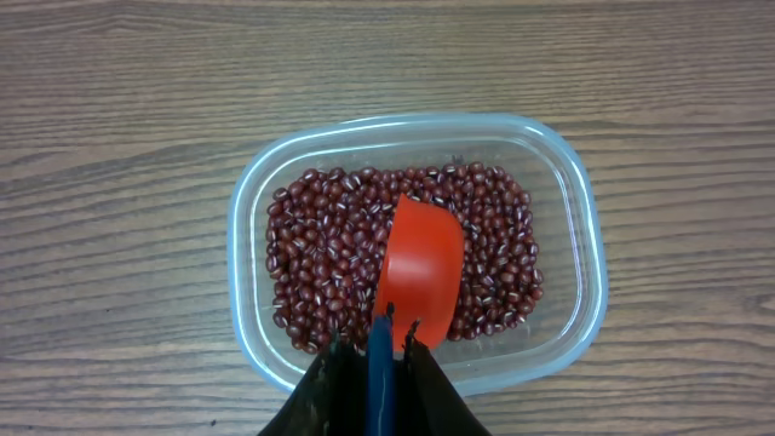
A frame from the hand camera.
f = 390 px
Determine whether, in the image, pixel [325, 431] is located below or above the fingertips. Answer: below
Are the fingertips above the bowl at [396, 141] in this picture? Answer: no
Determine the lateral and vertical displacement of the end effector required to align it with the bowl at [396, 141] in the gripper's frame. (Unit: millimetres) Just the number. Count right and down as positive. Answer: (5, -28)
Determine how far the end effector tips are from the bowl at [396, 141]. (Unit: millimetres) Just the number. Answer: 107
